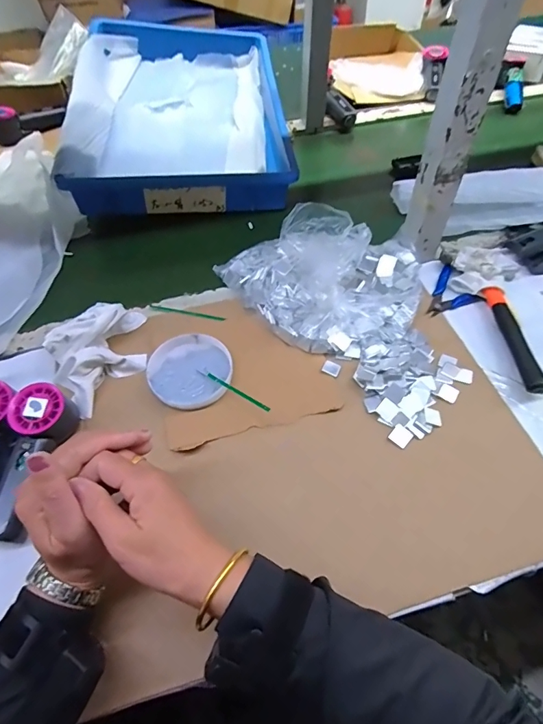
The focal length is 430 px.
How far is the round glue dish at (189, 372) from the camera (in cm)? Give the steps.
Endpoints: (145, 372), (233, 372)
True span ≈ 10.6 cm
Span in pixels = 233 − 145 = 88 px
Distance = focal length × true span ÷ span in pixels = 430 × 10.6 ÷ 88 = 51.8 cm
